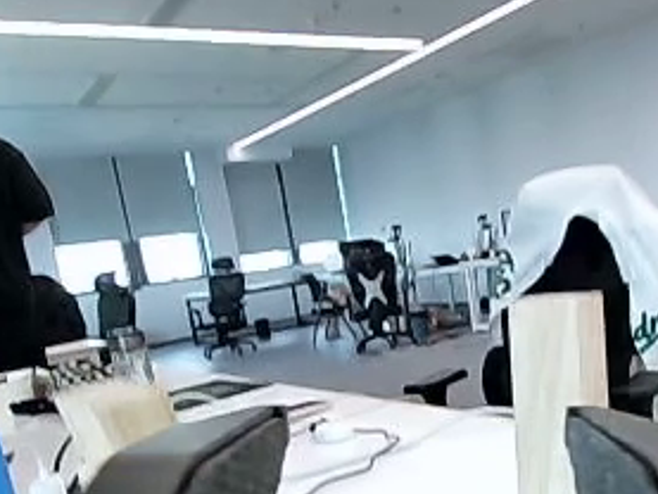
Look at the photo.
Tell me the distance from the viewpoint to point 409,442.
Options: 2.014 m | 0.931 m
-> 0.931 m
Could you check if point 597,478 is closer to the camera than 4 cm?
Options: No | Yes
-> No
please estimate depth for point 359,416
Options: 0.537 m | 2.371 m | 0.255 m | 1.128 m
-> 1.128 m
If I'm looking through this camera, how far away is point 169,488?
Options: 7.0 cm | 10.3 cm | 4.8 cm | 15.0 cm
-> 7.0 cm
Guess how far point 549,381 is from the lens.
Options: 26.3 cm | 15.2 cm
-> 26.3 cm
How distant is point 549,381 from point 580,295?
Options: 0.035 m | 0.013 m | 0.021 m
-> 0.035 m
